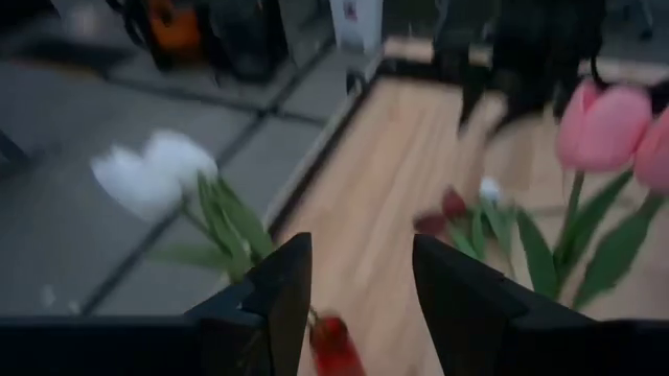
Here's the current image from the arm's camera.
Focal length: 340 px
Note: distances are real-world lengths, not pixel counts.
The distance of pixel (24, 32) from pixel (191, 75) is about 253.0 cm.
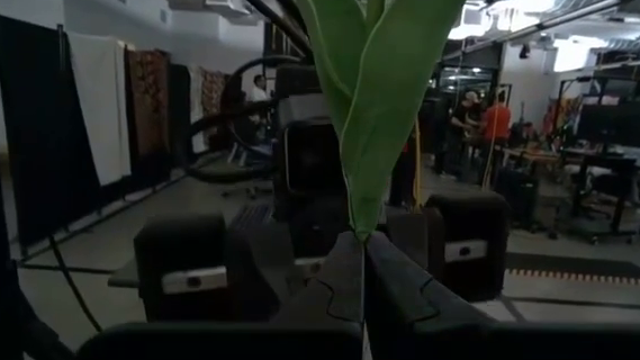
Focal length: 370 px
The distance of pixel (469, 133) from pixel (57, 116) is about 465.1 cm.
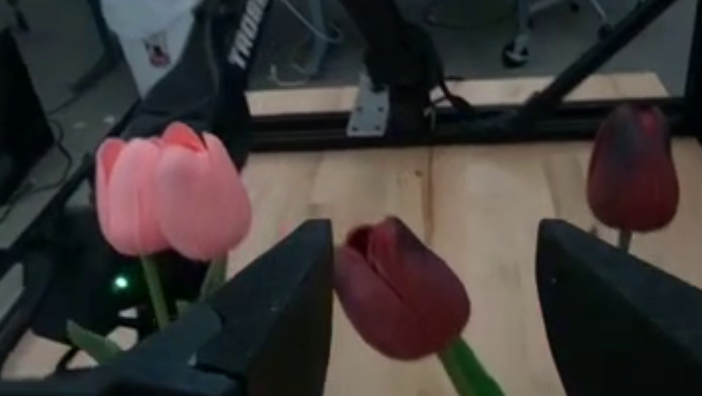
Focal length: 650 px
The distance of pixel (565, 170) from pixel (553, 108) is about 9.6 cm.
